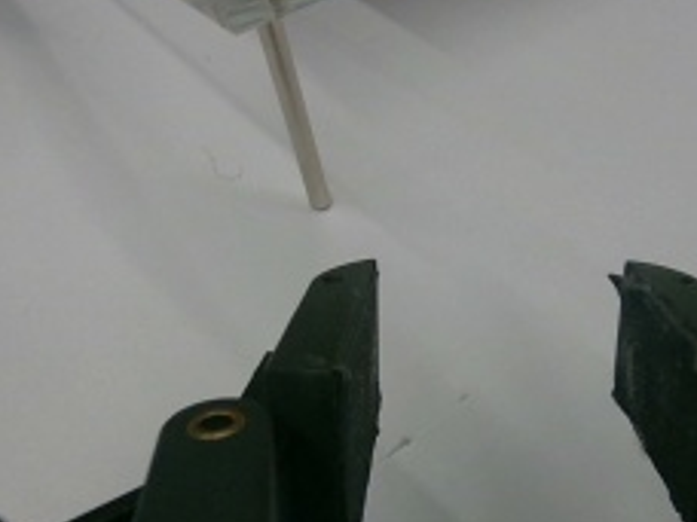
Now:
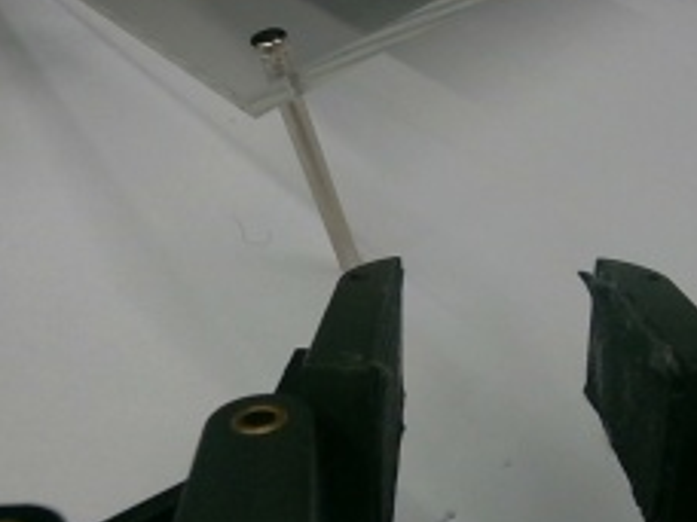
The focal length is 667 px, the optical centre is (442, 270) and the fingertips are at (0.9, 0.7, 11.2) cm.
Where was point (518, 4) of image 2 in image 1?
out of view
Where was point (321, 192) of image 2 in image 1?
[296, 125]
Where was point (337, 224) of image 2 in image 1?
[311, 161]
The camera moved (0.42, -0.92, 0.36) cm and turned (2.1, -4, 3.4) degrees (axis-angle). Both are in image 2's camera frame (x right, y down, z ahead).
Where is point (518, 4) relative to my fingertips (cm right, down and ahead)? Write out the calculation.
In image 1: out of view, so can't triangulate
Estimated depth ≈ 27.4 cm
Right of the camera = (x - centre x) * depth / focal length = (518 - 442) * 27.4 / 667 = 3.1 cm
Down from the camera = (y - centre y) * depth / focal length = (4 - 270) * 27.4 / 667 = -10.9 cm
Offset = (right, down, depth) - fingertips = (3.1, -10.9, 27.4) - (0.9, 0.7, 11.2) = (2.2, -11.6, 16.2) cm
Would closing now pinch that exact spot? no
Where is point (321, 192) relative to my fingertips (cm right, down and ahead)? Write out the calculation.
In image 1: (296, 125)
Lens distortion: small
Corrected for the turn = (296, 125) rotated by (-2.1, 4, -3.4) degrees = (338, 159)
Shift in y = 159 - 192 = -33 px
Pixels from centre = 159 - 270 = -111 px
Depth = (focal length * move down - pixels from centre * move ahead) / shift = (667 * (-0.92) - (-111) * 0.36) / (-33) = (-613.64 - (-39.96)) / (-33) = -573.68 / (-33) = 17.4 cm
Right of the camera = (x - centre x) * depth / focal length = (321 - 442) * 17.4 / 667 = -3.2 cm
Down from the camera = (y - centre y) * depth / focal length = (192 - 270) * 17.4 / 667 = -2.0 cm
Offset = (right, down, depth) - fingertips = (-3.2, -2.0, 17.4) - (0.9, 0.7, 11.2) = (-4.1, -2.7, 6.2) cm
Would closing now pinch that exact spot? no
